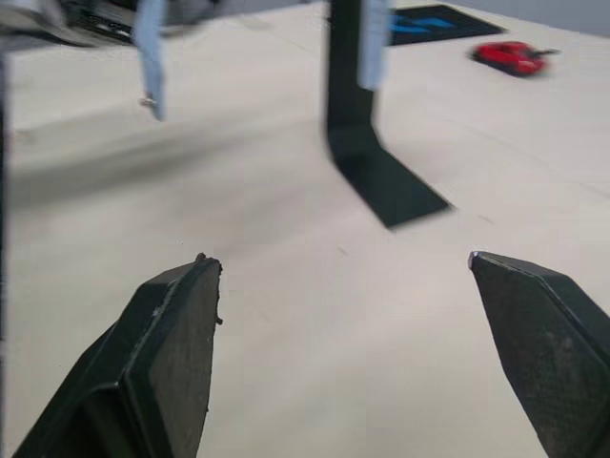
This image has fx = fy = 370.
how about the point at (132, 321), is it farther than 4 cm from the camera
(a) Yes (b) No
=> (a) Yes
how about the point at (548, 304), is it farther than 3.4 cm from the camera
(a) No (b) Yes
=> (b) Yes
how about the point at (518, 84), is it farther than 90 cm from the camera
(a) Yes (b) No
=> (b) No
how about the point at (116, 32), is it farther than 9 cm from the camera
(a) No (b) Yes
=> (b) Yes
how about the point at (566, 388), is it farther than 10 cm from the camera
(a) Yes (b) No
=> (b) No
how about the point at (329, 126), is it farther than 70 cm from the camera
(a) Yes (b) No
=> (b) No
